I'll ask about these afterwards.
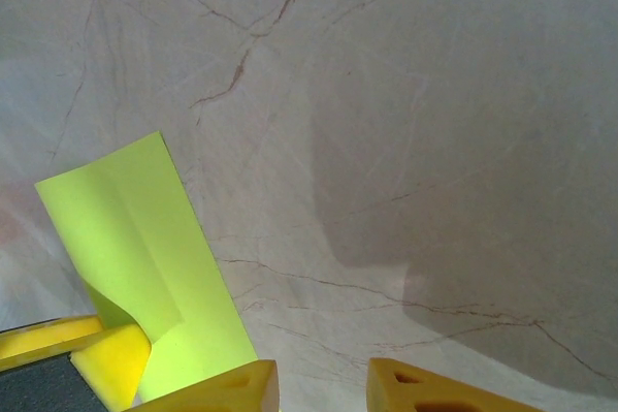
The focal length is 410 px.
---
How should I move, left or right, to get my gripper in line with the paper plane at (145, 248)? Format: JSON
{"value": "left"}
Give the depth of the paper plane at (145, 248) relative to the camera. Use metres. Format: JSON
{"value_m": 0.165}
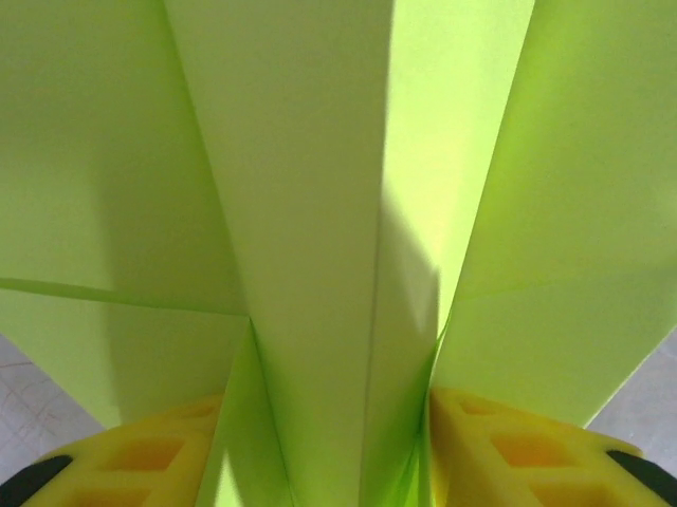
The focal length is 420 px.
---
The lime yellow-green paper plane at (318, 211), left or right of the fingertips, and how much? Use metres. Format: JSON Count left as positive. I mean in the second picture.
{"left_m": 0.003}
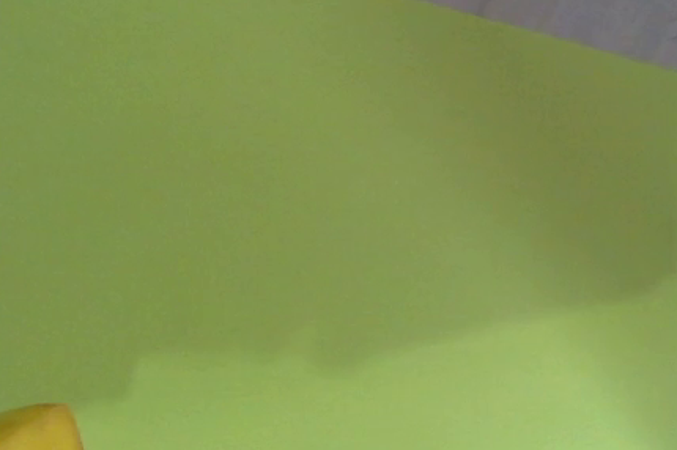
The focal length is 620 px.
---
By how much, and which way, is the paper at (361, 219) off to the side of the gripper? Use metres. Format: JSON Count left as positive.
{"left_m": 0.005}
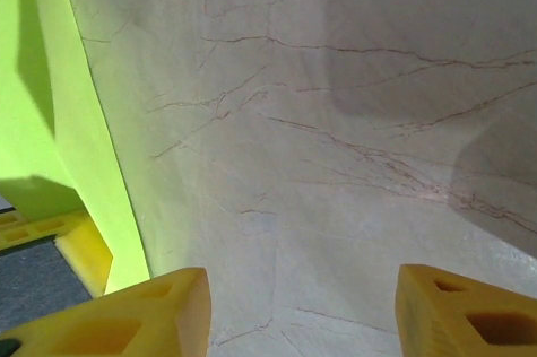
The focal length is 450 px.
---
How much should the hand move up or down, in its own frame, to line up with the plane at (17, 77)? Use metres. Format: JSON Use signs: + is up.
{"up_m": 0.011}
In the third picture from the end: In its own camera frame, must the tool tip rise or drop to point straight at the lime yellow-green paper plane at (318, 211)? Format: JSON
{"value": "up"}
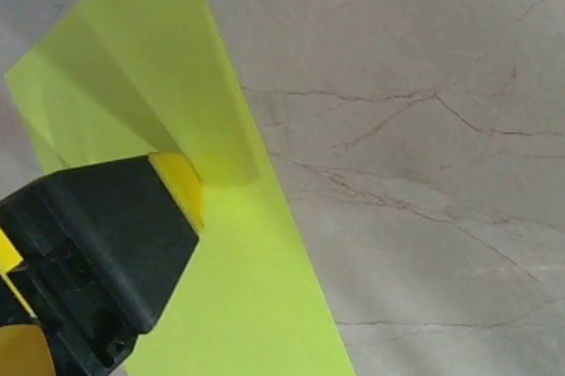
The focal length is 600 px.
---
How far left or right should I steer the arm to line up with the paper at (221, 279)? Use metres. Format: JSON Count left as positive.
{"left_m": 0.051}
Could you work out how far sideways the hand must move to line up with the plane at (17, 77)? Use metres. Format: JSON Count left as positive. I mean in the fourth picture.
{"left_m": 0.113}
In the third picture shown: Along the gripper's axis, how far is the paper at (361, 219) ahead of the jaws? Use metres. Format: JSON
{"value_m": 0.054}
